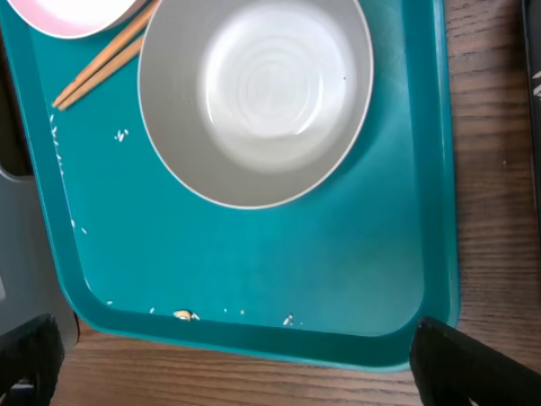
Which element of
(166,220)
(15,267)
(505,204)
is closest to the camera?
(505,204)

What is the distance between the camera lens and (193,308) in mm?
271

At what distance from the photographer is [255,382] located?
0.268 m

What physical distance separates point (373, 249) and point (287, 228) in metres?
0.051

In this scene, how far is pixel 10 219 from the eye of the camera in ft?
0.938

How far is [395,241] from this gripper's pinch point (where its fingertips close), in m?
0.137

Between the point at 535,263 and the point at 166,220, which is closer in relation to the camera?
the point at 535,263

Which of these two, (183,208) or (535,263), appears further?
(183,208)

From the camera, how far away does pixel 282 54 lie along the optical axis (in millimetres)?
203

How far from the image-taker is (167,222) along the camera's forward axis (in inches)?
10.35

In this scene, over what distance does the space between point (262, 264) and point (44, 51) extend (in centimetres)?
24.0

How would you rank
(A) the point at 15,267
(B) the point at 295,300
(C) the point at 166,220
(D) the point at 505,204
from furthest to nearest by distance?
(A) the point at 15,267
(C) the point at 166,220
(B) the point at 295,300
(D) the point at 505,204

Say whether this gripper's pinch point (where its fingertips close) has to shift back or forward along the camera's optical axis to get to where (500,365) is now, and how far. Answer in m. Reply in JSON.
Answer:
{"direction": "back", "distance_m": 0.024}

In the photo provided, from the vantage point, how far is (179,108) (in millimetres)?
221

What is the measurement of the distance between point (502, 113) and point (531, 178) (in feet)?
0.109

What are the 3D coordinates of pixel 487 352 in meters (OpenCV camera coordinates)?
(0.043, 0.029, 0.076)

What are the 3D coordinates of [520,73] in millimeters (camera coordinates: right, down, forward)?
(111, -58, 174)

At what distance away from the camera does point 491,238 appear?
0.192m

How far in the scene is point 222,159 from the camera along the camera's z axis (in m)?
0.228

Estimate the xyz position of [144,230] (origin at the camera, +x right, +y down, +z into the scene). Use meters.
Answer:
(-0.096, 0.021, 0.273)

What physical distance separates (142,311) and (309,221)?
0.542ft

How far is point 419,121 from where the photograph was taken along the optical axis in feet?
0.619

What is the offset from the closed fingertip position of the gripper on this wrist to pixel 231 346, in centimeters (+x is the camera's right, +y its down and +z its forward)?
(-1.7, 6.4, 15.4)

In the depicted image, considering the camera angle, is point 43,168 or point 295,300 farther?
point 43,168

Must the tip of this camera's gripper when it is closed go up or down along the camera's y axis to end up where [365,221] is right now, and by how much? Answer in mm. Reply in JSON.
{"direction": "up", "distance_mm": 24}

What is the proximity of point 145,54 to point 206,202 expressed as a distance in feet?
0.328

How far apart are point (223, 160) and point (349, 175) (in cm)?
7.7
